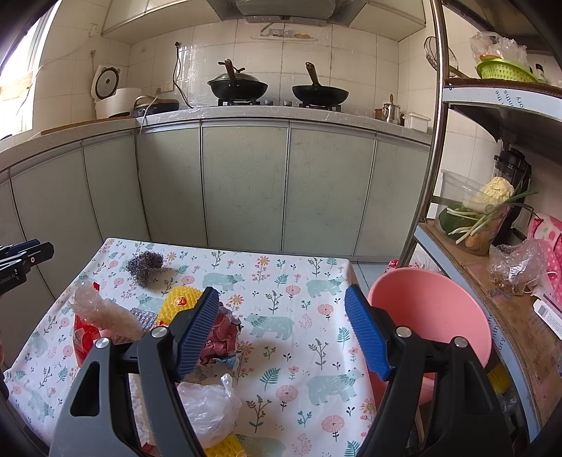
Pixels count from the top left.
| the spot at pixel (266,365) depth (from camera) (metres) | 0.217 |
| the spot at pixel (335,77) depth (from camera) (metres) | 1.165 |
| the spot at pixel (287,248) depth (from camera) (metres) | 1.138 |
| the spot at pixel (420,168) depth (from camera) (metres) | 0.898 |
| the spot at pixel (254,220) depth (from camera) (metres) | 1.060 |
| the spot at pixel (137,310) depth (from camera) (metres) | 0.252 |
| the spot at pixel (310,239) depth value (metres) | 1.110 |
